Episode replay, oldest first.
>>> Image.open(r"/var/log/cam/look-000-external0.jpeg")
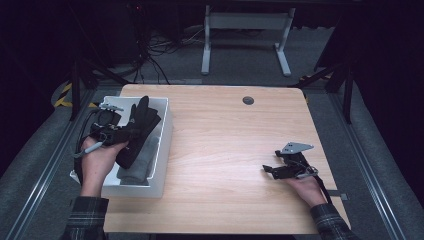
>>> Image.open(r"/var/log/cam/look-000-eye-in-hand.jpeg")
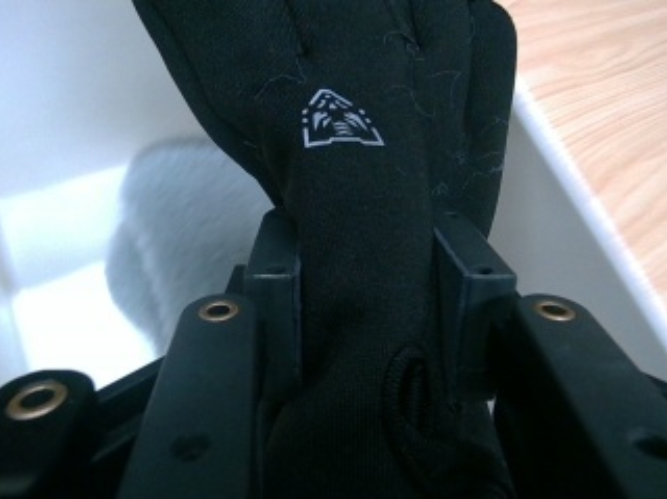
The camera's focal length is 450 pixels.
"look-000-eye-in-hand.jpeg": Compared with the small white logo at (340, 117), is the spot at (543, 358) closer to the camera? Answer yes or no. Yes.
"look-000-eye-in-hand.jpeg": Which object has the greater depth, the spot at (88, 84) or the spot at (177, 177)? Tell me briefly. The spot at (177, 177) is further.
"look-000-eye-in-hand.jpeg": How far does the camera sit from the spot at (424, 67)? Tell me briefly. 0.111m, roughly.
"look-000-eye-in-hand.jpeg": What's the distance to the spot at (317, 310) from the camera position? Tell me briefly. Depth: 0.088m.
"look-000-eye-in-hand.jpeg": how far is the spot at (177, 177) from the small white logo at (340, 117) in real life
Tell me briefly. The distance is about 0.201m.
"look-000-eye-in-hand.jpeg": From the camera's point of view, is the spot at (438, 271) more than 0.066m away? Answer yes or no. Yes.
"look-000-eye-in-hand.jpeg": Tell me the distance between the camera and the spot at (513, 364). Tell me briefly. Maybe 0.076m.
